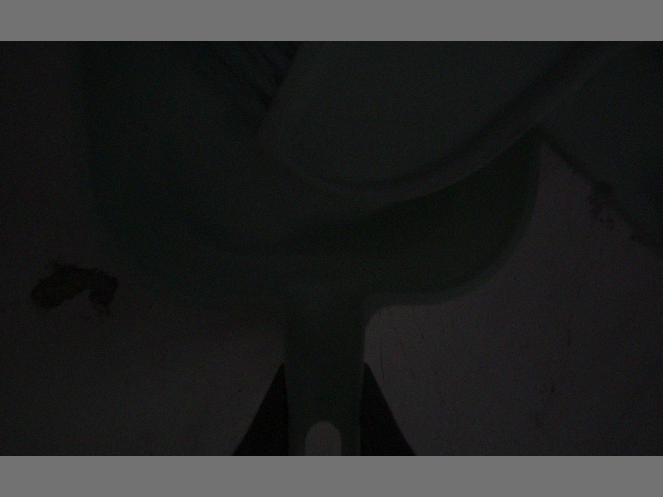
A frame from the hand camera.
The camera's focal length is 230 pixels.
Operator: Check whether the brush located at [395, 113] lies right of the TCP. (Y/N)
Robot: Y.
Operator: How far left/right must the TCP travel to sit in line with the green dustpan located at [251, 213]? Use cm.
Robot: 2.9cm to the left.
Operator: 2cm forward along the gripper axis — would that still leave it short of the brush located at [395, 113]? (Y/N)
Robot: N.
